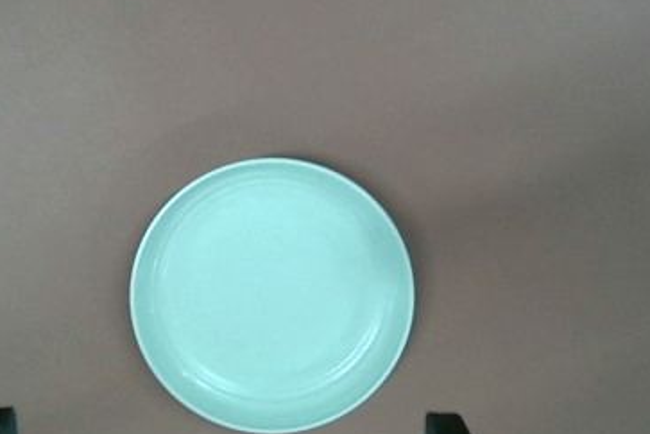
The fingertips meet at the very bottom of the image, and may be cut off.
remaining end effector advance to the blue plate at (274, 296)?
About 13.2 in, forward only.
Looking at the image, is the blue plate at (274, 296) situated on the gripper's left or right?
My answer: right.
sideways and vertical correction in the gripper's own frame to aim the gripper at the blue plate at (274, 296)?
Move the gripper 0.6 in to the right and 2.7 in down.
